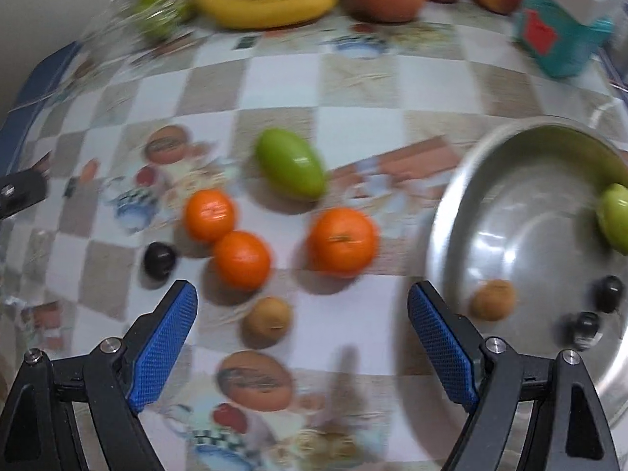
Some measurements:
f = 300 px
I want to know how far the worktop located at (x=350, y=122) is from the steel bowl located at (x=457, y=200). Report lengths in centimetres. Around 9.9 centimetres.
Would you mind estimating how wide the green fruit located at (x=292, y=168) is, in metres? Around 0.035 metres.
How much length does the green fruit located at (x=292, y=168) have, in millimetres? Around 56 millimetres.
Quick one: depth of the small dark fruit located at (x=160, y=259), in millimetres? Around 182 millimetres.
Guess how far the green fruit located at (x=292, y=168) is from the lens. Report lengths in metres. Around 0.175 metres.
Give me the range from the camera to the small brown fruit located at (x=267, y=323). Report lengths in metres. Around 0.153 metres.
